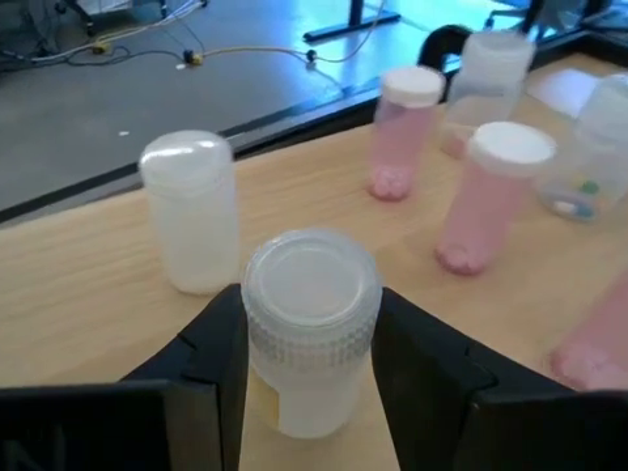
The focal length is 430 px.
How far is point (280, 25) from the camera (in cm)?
283.6
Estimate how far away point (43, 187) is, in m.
1.66
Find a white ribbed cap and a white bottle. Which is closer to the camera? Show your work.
White ribbed cap: pixel (411, 84), depth ~ 17.8 cm
White bottle: pixel (187, 169), depth ~ 14.2 cm
Compare the depths: 14.2 < 17.8
Closer to the camera: white bottle
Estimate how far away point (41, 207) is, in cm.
157.9
